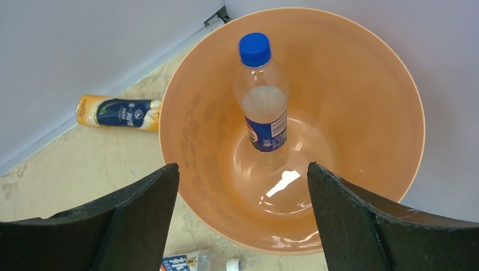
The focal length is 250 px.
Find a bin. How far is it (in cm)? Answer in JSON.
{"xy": [187, 136], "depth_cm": 27.6}
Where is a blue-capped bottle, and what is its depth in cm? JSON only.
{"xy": [262, 108], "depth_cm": 23.4}
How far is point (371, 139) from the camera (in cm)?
27.9
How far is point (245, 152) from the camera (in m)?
0.439
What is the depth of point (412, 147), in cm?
20.6
